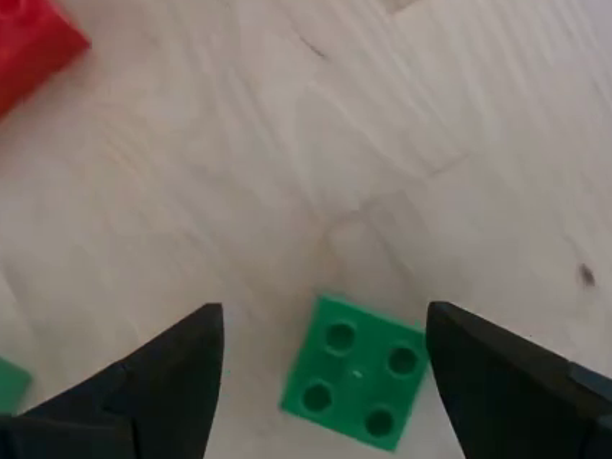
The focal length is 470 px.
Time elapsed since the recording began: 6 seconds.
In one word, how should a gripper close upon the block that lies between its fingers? Gently
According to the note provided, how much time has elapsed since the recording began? 6 seconds
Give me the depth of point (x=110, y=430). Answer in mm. 50 mm
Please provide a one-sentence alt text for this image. A robotic gripper's dark fingers are positioned above a pale wooden surface on which colourful toy blocks lie.
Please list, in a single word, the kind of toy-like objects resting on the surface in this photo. Blocks
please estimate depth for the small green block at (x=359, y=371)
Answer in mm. 115 mm
